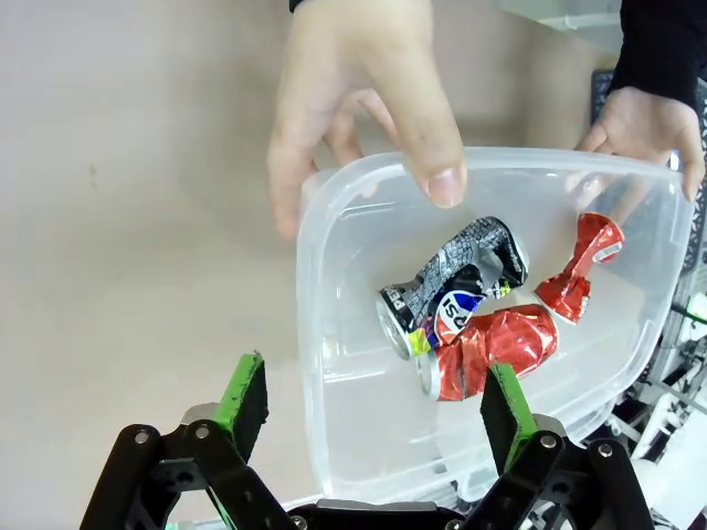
(1) How far off is the spot at pixel column 14, row 305 from whoever took this picture? No need to be exact.
Solution: 26cm
(2) whether the spot at pixel column 498, row 19 is farther from the viewer than the spot at pixel column 113, row 198
Return a boolean.
Solution: true
(3) Camera-to-spot at pixel column 162, row 104 range? No need to be exact.
Solution: 27cm
(4) Check whether the distance from the camera to the spot at pixel column 164, row 172 exceeds 60cm. Return a boolean.
Solution: false
(5) What's the depth of the spot at pixel column 189, row 199 in this frame? No need to be exact.
Solution: 31cm
(6) Find the distance between the spot at pixel column 28, row 354 and the camera. No need to be exact.
Solution: 28cm
(7) Please estimate how far the spot at pixel column 164, row 172 lies from the spot at pixel column 162, row 104. No need to be exact.
Solution: 6cm
